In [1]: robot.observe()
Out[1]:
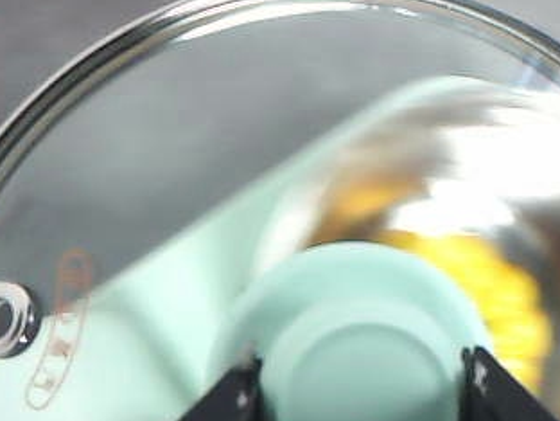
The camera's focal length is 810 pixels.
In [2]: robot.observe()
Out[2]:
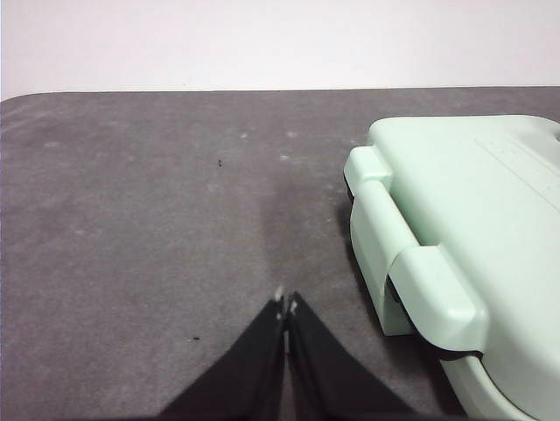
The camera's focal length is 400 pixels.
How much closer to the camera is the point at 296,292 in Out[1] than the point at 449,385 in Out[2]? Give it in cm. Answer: 10.5cm
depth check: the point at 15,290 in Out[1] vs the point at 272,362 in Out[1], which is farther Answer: the point at 15,290 in Out[1]
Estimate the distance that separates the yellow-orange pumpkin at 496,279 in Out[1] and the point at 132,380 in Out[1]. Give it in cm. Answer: 7.5cm
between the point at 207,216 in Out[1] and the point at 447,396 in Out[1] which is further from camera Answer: the point at 207,216 in Out[1]
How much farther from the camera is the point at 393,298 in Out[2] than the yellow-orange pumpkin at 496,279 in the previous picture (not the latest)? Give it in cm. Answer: 4.3cm
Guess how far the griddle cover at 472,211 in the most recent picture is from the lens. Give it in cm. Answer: 21.8cm
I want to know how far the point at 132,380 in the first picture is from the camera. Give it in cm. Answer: 16.1cm
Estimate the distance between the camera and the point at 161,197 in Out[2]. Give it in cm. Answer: 38.7cm
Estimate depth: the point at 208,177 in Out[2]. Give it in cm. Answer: 42.2cm
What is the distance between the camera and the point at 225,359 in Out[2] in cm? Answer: 8.4cm
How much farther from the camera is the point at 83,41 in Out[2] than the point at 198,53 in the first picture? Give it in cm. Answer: 44.9cm
